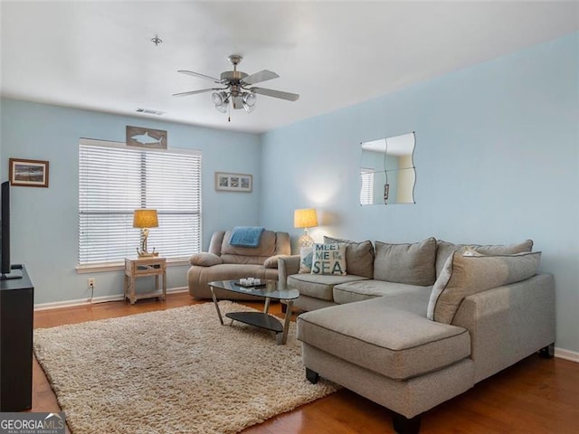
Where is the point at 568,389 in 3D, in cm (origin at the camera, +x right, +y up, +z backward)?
(185, -114, -243)

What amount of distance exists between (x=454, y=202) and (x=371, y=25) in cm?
189

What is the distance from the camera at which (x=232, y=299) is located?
192 inches

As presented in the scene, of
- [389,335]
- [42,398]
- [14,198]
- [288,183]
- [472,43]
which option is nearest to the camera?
[389,335]

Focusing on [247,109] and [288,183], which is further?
[288,183]

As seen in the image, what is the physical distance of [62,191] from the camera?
4.72 m

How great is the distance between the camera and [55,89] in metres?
4.03

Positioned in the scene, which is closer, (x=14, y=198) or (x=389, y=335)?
(x=389, y=335)

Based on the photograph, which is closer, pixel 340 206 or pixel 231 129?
pixel 340 206

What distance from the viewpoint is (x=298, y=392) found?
2314mm

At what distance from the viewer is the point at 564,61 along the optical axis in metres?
2.94

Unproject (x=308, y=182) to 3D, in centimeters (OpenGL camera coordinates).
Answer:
(27, 52, -545)

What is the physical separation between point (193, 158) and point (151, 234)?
4.42 ft

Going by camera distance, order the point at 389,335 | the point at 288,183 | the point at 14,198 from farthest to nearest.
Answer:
the point at 288,183
the point at 14,198
the point at 389,335

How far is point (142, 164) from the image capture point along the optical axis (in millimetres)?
5348

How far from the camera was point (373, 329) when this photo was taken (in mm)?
2037

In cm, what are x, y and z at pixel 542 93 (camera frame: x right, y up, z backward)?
(211, 103, -306)

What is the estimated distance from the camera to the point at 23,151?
445cm

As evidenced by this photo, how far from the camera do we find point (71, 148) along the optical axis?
475cm

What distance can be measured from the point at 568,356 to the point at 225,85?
359cm

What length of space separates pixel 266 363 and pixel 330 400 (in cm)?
67

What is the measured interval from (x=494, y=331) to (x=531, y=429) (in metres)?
0.53

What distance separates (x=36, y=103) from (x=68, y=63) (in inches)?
62.9
